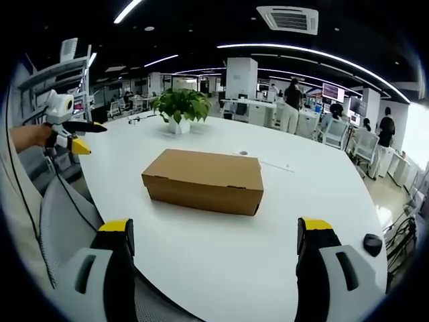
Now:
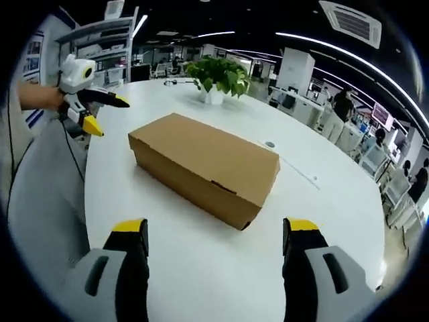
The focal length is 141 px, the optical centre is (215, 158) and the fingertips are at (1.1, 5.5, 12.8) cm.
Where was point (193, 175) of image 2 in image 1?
[209, 187]
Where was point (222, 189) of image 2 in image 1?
[235, 189]
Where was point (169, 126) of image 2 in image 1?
[171, 160]
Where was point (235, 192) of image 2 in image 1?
[244, 187]
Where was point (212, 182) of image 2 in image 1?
[228, 187]
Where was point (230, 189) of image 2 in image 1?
[241, 186]
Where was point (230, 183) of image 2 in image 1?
[237, 184]
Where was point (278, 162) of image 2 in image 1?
[259, 163]
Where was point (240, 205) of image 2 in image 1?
[249, 195]
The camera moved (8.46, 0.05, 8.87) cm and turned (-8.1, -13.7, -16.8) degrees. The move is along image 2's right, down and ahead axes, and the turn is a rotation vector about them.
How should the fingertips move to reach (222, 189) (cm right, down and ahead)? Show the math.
In image 1: (235, 189)
Lens distortion: small
Corrected for the turn = (235, 189) rotated by (8.1, 13.7, 16.8) degrees = (262, 180)
Parallax in x = 262 - 222 = 40 px
Pixels from centre = 262 - 215 = 47 px
Depth = (focal length * move right - pixels from centre * move ahead) / parallax = (141 * 8.46 - 47 * 8.87) / 40 = (1192.86 - 416.89) / 40 = 775.97 / 40 = 19.4 cm
Right of the camera ≈ 1.0 cm
Down from the camera ≈ 4.4 cm
From the fingertips = (right, down, depth) - fingertips = (1.0, 4.4, 19.4) - (1.1, 5.5, 12.8) = (-0.1, -1.1, 6.6) cm
Between the fingers? no
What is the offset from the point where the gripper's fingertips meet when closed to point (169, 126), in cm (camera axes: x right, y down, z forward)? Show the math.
In image 1: (171, 160)
Lens distortion: small
Corrected for the turn = (171, 160) rotated by (8.1, 13.7, 16.8) degrees = (209, 133)
Parallax in x = 209 - 169 = 40 px
Pixels from centre = 209 - 215 = -6 px
Depth = (focal length * move right - pixels from centre * move ahead) / parallax = (141 * 8.46 - (-6) * 8.87) / 40 = (1192.86 - (-53.22)) / 40 = 1246.08 / 40 = 31.2 cm
Right of the camera ≈ -10.8 cm
Down from the camera ≈ -7.4 cm
From the fingertips = (right, down, depth) - fingertips = (-10.8, -7.4, 31.2) - (1.1, 5.5, 12.8) = (-11.9, -12.9, 18.4) cm
Between the fingers? no
